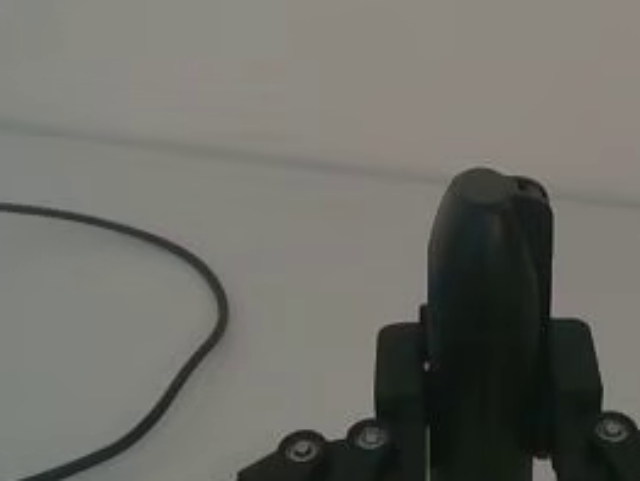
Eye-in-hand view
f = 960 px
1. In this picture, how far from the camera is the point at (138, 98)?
0.639 m
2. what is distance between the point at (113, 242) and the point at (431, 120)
0.195 m
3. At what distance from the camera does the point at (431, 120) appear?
0.567 m
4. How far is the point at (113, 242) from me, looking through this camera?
0.499 m
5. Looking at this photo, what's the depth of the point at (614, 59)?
0.505 m
